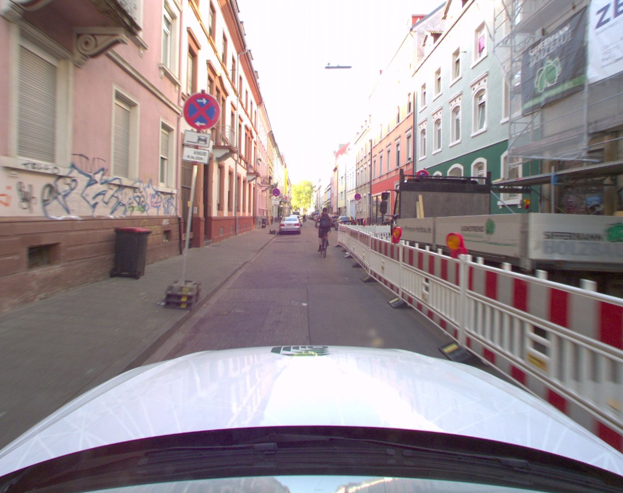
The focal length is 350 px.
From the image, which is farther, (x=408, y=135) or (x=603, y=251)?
(x=408, y=135)

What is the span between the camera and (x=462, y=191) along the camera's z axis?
31.5 feet

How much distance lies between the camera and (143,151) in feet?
28.0

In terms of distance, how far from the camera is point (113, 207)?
23.8 ft

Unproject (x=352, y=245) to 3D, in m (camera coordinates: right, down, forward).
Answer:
(1.35, -0.05, 12.01)

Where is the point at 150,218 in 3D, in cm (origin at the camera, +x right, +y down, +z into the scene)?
(-431, -75, 908)

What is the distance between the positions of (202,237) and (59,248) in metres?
8.49

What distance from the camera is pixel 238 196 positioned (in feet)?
76.8

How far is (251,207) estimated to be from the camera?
1143 inches

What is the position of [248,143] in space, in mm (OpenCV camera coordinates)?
(-4855, -7727, 25808)

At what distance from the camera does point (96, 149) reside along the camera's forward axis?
648 cm

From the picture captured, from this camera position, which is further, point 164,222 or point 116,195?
point 164,222

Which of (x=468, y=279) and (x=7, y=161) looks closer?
(x=468, y=279)

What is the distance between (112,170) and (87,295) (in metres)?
2.86

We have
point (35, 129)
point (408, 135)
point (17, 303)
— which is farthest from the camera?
point (408, 135)

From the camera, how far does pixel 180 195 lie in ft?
37.5

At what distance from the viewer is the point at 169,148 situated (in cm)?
1056

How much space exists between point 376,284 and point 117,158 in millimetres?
6421

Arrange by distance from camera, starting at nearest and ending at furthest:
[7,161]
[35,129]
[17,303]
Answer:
[7,161] < [17,303] < [35,129]

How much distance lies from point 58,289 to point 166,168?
593 centimetres

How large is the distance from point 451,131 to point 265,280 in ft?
48.6

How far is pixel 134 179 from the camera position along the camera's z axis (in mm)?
8215

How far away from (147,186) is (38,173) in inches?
152
